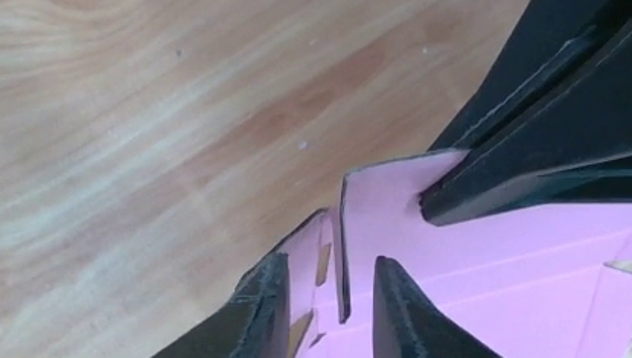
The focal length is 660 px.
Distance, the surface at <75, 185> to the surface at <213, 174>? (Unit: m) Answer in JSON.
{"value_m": 0.057}
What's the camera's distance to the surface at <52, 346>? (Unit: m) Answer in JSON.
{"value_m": 0.280}
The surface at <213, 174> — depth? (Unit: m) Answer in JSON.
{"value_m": 0.285}
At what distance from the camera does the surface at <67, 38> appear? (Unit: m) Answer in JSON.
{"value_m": 0.271}
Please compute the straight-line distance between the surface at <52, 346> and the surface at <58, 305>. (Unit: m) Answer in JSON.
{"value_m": 0.018}
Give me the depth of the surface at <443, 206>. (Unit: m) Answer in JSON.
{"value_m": 0.154}
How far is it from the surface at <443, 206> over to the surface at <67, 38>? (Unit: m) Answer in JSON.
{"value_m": 0.187}
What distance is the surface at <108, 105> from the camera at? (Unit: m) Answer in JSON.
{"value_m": 0.276}
